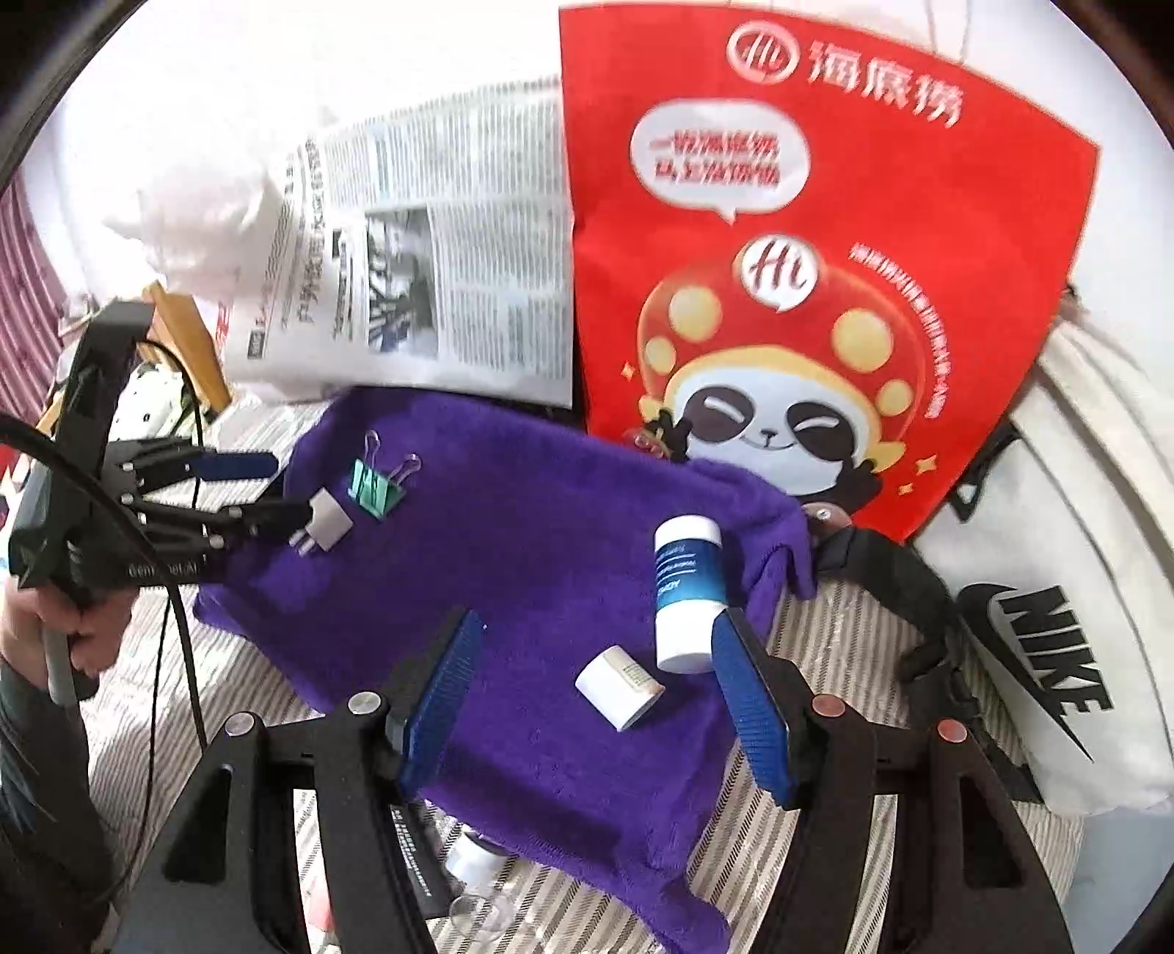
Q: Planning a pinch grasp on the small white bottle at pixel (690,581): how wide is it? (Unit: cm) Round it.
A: approx. 3 cm
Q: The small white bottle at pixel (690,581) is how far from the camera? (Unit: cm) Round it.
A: approx. 21 cm
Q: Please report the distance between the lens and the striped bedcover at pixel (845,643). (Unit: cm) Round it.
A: approx. 22 cm
